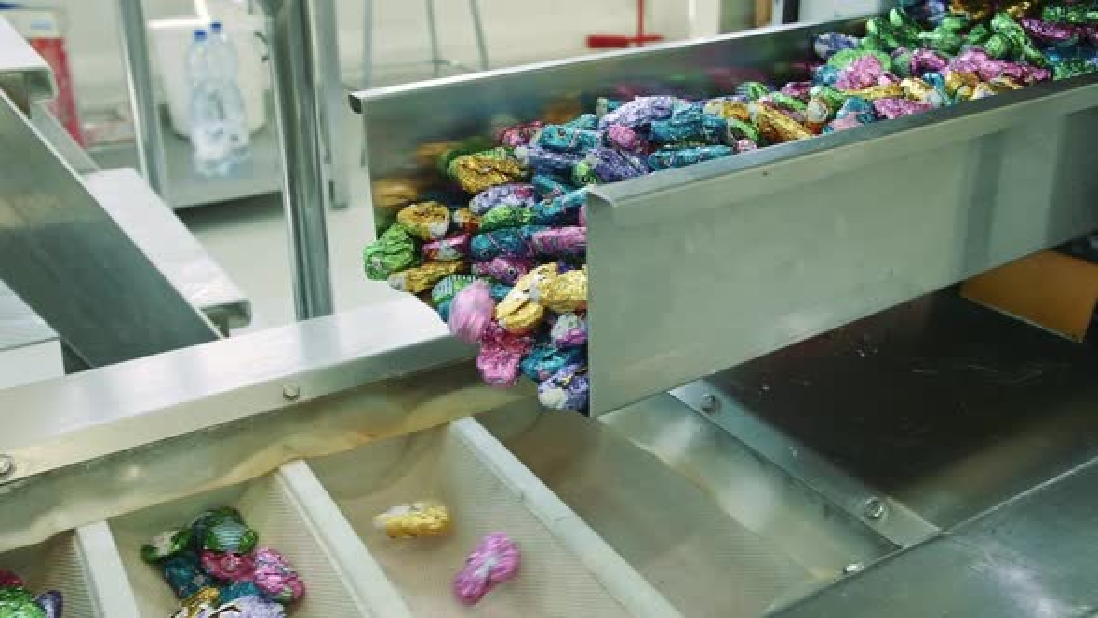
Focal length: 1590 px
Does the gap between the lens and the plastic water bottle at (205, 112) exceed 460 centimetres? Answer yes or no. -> no
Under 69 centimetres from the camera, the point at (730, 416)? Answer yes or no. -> no
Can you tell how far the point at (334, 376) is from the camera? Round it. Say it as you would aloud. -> one hundred forty-three centimetres
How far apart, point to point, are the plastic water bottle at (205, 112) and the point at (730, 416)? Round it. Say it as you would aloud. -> two hundred twenty-six centimetres
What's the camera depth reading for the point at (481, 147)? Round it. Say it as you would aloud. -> one hundred forty-eight centimetres
